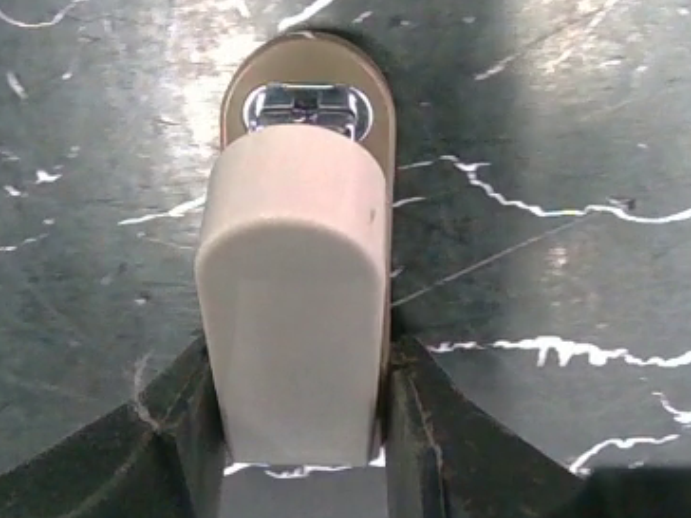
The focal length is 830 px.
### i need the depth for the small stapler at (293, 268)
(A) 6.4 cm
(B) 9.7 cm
B

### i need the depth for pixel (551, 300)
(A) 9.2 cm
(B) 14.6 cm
B

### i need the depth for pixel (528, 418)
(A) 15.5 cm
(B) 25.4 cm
A

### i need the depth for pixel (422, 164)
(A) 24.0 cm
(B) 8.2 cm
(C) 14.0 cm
C

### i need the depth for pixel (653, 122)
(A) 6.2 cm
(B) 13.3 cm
B

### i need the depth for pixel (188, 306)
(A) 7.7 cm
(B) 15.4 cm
B

